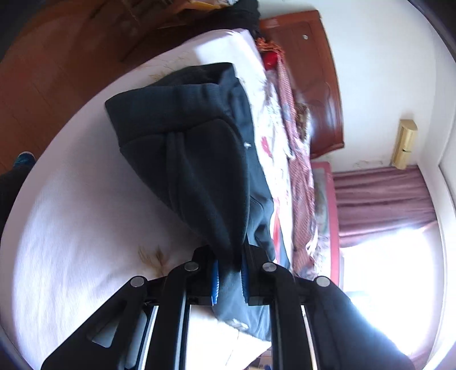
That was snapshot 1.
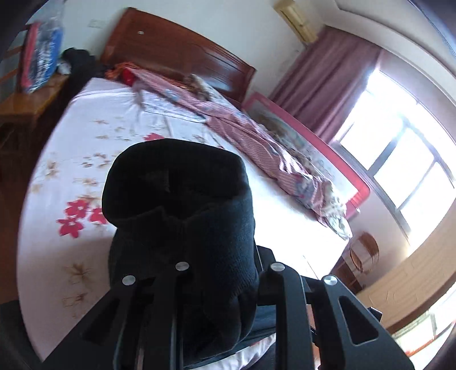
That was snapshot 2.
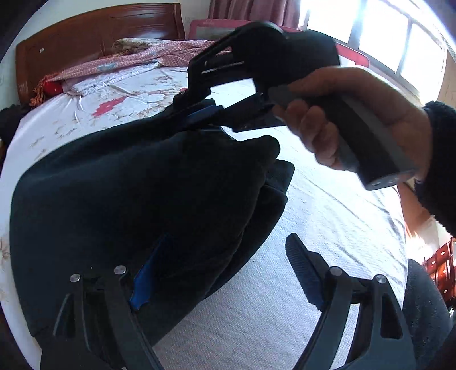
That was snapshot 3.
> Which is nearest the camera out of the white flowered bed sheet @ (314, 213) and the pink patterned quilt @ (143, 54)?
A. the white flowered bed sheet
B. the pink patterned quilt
A.
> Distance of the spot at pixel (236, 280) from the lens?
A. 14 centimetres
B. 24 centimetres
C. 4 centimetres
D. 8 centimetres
A.
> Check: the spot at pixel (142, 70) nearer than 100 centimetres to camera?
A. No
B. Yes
B.
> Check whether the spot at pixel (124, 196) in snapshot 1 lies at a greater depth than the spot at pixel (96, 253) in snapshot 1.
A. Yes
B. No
A.
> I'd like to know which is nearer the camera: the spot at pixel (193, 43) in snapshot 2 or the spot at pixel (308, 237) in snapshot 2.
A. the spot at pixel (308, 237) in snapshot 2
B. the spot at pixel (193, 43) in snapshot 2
A.
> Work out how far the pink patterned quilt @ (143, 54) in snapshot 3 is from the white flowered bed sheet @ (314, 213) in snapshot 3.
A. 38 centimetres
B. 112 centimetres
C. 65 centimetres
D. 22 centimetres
B.
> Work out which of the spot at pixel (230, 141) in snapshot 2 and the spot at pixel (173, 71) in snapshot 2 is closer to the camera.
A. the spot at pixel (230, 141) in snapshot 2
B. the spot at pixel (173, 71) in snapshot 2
A.
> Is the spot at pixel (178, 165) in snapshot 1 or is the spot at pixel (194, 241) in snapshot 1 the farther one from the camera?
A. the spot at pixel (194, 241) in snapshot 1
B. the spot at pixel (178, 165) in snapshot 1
A.
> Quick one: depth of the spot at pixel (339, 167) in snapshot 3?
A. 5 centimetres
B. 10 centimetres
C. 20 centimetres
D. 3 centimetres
B.
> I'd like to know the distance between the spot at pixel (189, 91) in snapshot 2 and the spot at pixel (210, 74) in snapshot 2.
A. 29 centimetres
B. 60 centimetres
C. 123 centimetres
B.
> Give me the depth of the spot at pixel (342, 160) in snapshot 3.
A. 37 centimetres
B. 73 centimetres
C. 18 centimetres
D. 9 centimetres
D.
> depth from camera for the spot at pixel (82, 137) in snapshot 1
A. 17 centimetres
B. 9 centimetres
B.
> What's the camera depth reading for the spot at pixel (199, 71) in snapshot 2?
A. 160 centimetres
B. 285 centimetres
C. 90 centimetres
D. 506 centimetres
A.
